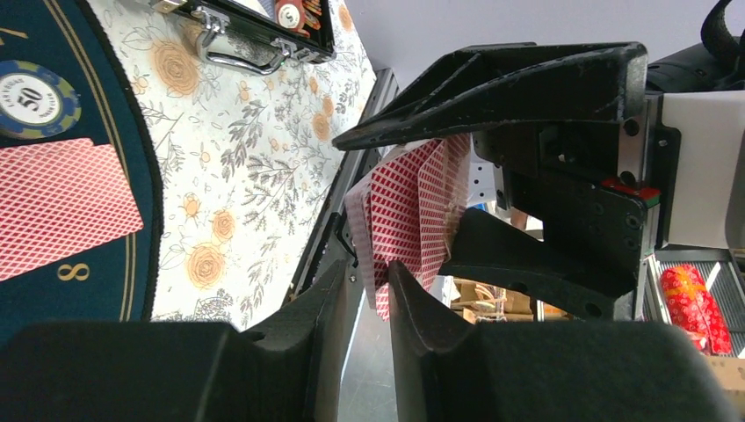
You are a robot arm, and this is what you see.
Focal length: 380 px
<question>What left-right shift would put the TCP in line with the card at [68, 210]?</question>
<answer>Left 191 mm.</answer>
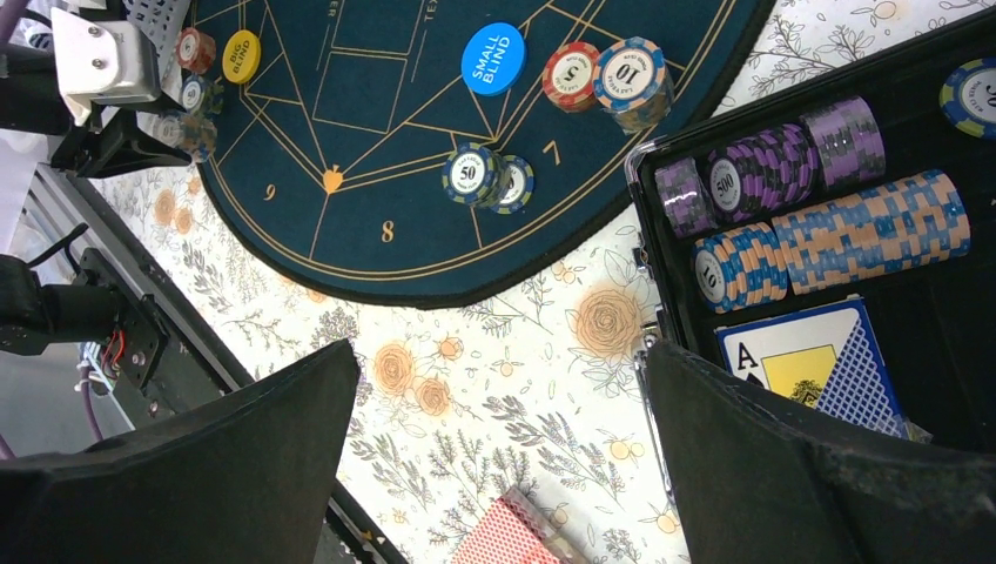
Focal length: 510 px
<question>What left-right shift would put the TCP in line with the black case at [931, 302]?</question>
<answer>Right 194 mm.</answer>
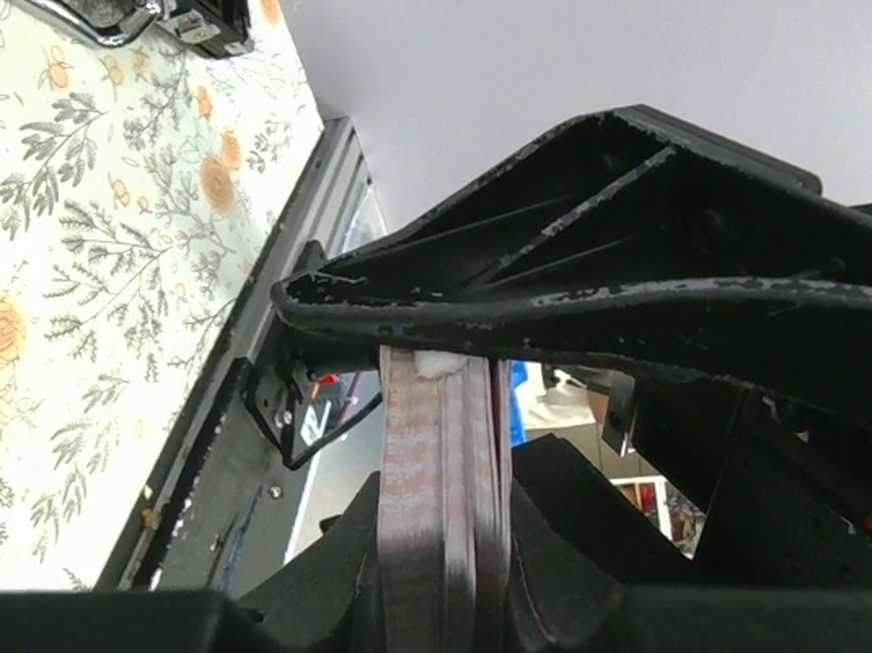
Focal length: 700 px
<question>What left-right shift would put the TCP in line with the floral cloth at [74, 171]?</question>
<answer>Left 192 mm.</answer>
